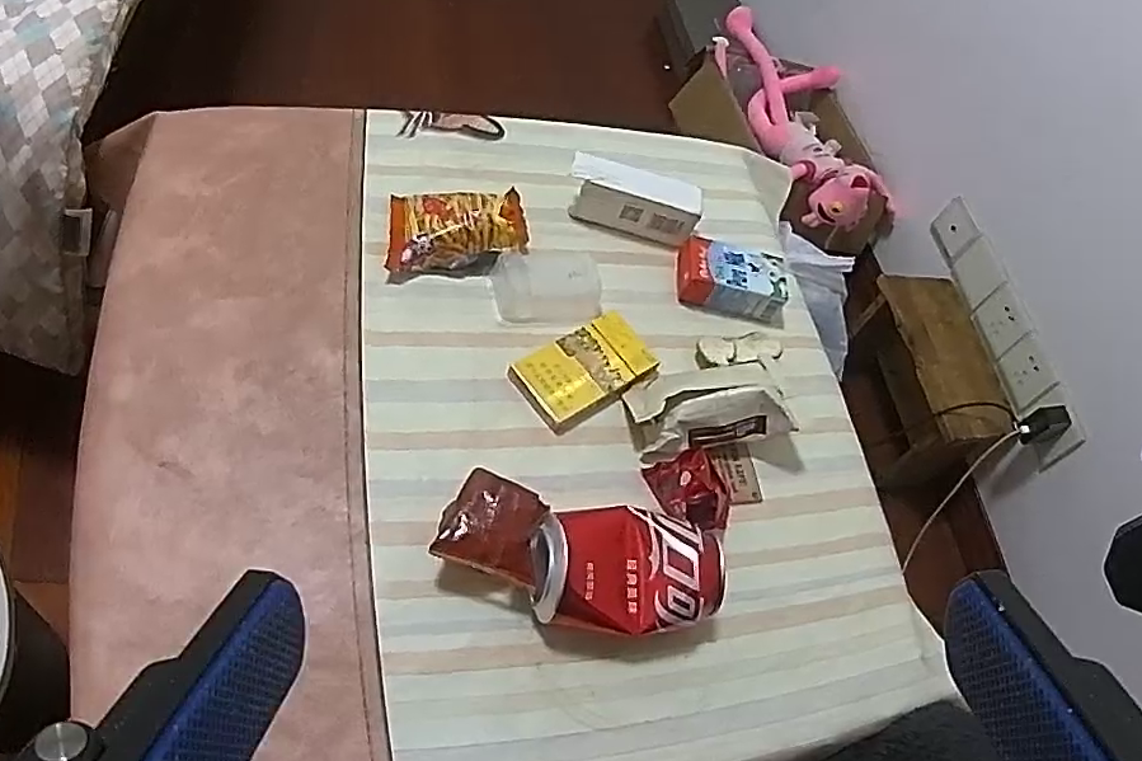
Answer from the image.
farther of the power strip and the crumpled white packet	the power strip
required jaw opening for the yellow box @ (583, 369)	5.9 centimetres
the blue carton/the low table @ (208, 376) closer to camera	the low table
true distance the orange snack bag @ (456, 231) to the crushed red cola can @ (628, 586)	28.2 centimetres
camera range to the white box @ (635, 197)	61.8 centimetres
